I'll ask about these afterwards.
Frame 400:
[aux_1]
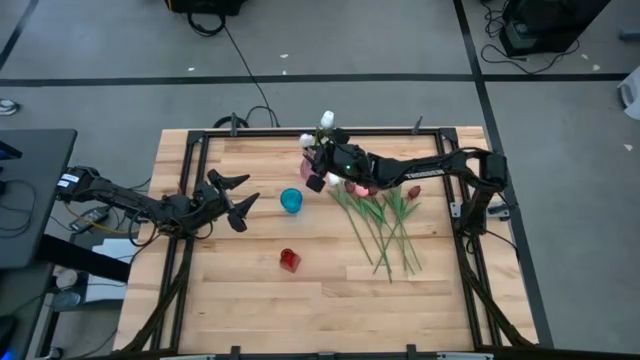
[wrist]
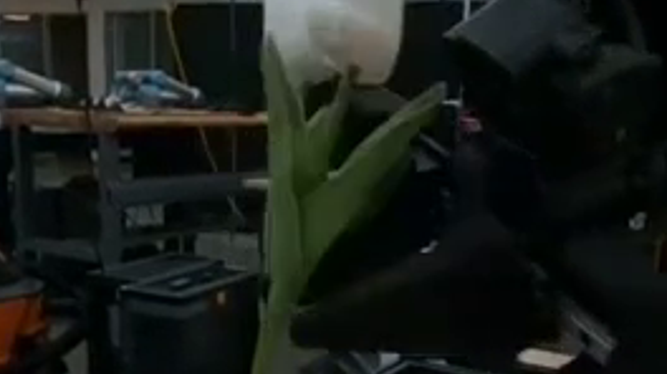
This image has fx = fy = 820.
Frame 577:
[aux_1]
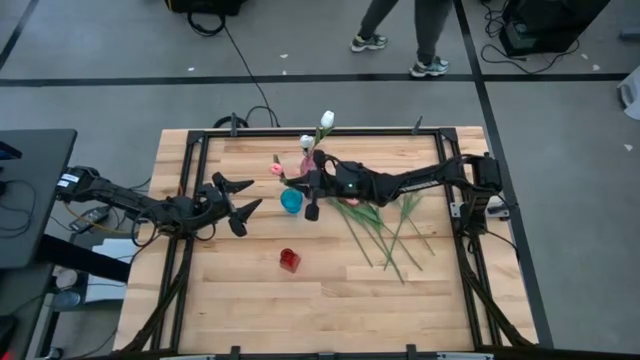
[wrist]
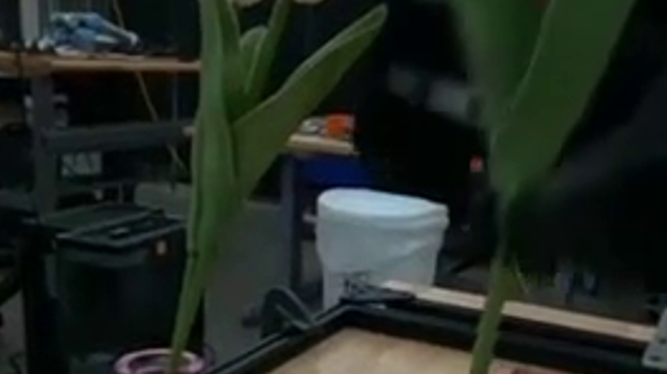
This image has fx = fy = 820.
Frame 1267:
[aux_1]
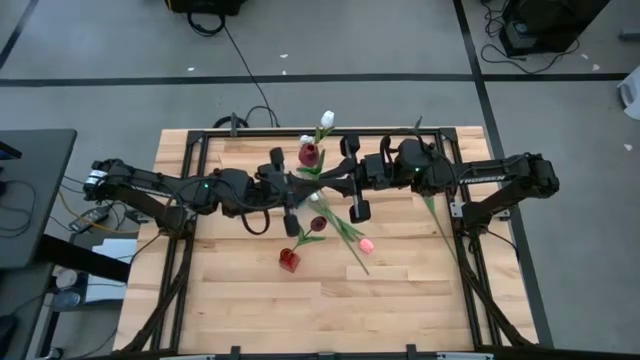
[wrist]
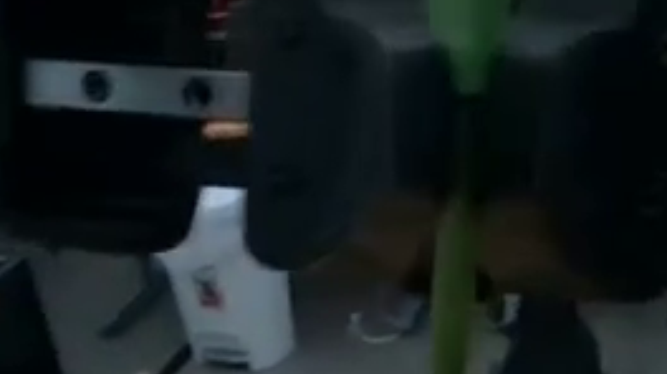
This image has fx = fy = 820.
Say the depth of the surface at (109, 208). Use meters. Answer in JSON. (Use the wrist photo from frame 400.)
{"estimate_m": 3.60}
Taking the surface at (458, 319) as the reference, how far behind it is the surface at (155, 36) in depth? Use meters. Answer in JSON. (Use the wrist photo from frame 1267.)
{"estimate_m": 0.07}
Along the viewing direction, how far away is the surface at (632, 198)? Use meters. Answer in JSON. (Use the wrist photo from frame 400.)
{"estimate_m": 0.30}
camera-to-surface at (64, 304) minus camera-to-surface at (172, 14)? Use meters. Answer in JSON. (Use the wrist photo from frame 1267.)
{"estimate_m": 3.41}
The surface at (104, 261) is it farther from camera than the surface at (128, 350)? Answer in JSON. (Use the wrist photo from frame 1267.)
{"estimate": true}
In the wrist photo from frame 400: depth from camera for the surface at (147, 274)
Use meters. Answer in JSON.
{"estimate_m": 2.72}
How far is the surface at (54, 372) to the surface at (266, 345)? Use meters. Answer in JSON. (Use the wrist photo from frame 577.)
{"estimate_m": 2.16}
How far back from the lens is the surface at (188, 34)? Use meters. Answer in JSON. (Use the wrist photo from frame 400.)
{"estimate_m": 5.24}
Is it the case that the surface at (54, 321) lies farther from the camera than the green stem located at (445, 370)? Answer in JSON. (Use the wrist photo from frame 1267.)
{"estimate": true}
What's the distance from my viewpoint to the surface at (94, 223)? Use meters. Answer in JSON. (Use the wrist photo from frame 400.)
{"estimate_m": 3.83}
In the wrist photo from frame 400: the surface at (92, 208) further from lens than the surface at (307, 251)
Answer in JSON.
{"estimate": true}
